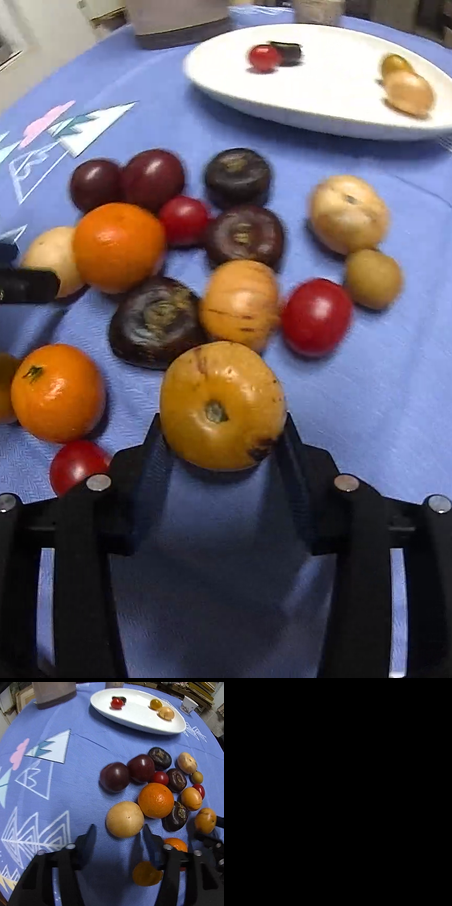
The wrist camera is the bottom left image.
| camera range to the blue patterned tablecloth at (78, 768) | 15.4 centimeters. |
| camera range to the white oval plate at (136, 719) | 19.6 centimeters. |
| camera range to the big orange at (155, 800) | 10.9 centimeters. |
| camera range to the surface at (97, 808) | 13.9 centimeters. |
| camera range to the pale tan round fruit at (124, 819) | 10.9 centimeters. |
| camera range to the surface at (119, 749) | 17.0 centimeters. |
